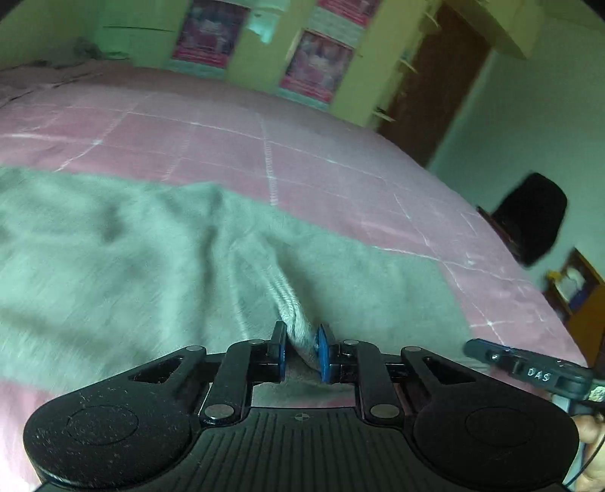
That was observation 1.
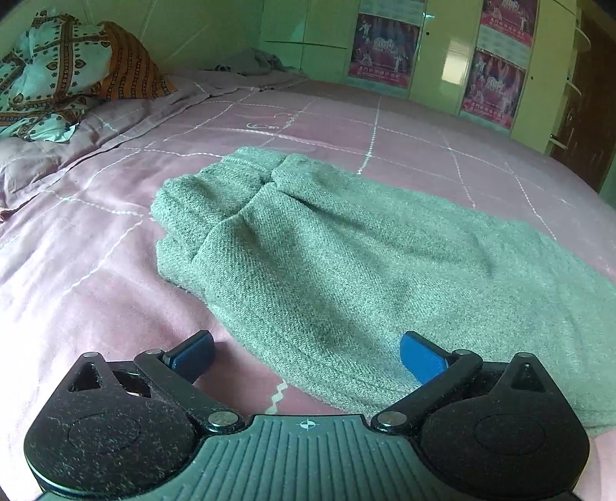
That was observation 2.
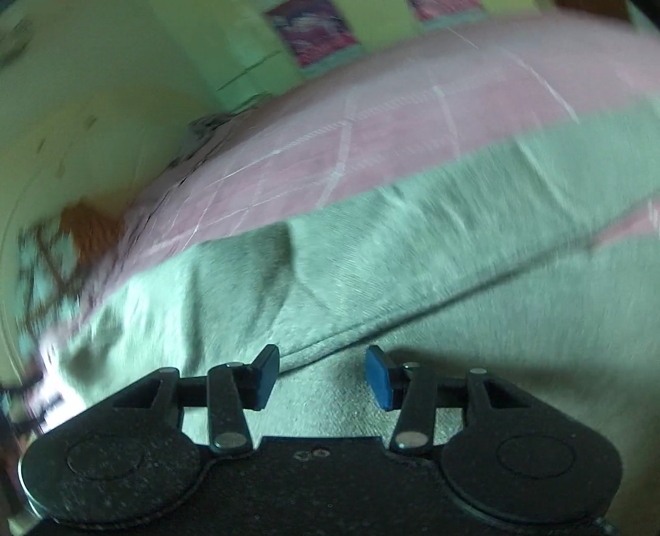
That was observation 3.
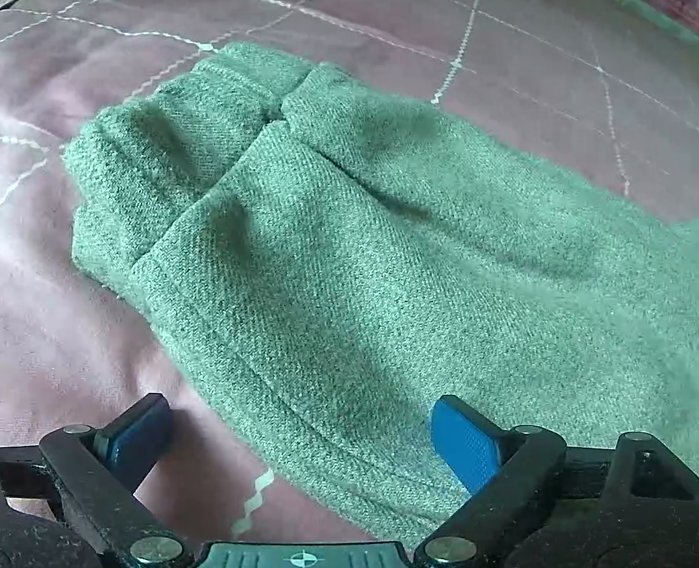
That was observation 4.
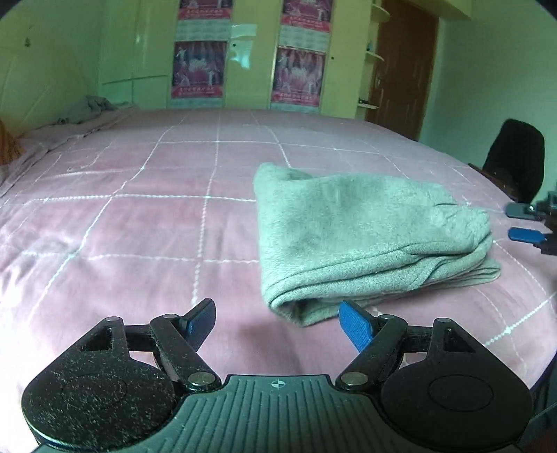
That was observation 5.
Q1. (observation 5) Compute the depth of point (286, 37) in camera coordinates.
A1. 1.64 m

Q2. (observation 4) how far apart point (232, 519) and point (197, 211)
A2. 0.09 m

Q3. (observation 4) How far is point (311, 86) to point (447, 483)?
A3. 0.17 m

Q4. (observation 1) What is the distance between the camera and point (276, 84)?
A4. 1.75 m

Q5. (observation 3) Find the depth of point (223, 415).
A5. 0.07 m

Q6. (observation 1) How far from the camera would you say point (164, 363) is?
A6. 0.08 m

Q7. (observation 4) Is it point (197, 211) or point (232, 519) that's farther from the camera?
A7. point (197, 211)

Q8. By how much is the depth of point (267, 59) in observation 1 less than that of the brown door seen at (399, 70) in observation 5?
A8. 0.73 m

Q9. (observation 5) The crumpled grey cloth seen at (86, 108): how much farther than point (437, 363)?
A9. 0.93 m

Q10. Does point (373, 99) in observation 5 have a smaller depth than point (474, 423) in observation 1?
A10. no

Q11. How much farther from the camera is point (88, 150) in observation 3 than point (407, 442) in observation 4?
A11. 0.88 m

